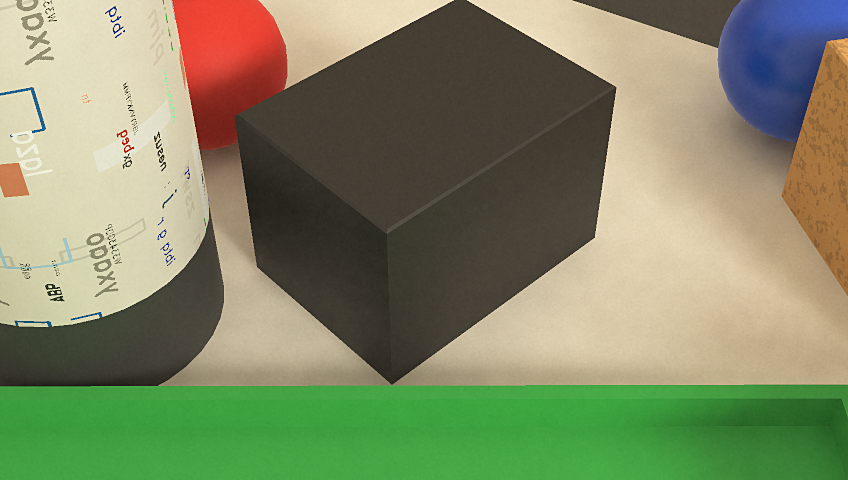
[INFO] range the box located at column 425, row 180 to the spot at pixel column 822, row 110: 15.1 cm
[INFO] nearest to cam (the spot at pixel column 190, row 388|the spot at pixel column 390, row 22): the spot at pixel column 190, row 388
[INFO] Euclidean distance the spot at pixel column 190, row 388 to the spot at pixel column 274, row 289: 6.2 cm
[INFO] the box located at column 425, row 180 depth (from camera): 33.8 cm
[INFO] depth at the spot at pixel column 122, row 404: 34.8 cm
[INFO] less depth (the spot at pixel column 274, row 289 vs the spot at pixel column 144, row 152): the spot at pixel column 144, row 152
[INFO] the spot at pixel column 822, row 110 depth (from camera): 39.5 cm
